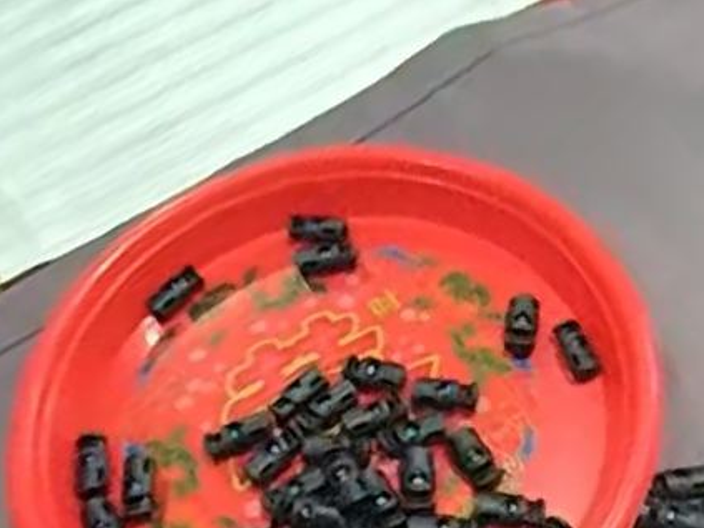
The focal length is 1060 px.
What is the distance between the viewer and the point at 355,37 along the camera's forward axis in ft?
1.972

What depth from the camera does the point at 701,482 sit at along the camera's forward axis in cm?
40.2

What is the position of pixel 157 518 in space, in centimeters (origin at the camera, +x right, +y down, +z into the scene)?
(-7.8, 10.4, 43.5)

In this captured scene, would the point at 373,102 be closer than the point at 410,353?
No

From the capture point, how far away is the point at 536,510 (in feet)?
1.319

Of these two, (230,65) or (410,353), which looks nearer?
(410,353)

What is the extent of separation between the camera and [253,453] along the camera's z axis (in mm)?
443

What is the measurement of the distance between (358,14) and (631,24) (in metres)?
0.151

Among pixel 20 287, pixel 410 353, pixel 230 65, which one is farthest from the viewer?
pixel 230 65

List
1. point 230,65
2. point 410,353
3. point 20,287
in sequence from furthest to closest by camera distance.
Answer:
1. point 230,65
2. point 20,287
3. point 410,353

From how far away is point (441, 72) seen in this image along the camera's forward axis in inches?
21.73

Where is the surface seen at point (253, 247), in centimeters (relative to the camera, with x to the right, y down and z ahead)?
(-4.5, -0.7, 51.8)

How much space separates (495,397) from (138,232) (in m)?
0.182

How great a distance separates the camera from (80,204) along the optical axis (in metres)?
0.558

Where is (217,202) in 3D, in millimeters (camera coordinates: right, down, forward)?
(-60, -27, 504)

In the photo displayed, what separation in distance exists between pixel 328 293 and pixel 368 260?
0.026 m

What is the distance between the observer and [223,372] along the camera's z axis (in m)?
0.475

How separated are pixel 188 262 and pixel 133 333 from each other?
1.71 inches

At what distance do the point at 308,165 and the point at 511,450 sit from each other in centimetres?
16.5

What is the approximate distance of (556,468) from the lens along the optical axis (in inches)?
16.45

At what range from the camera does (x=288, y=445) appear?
44.0 cm

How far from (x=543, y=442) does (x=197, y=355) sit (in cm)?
15.9
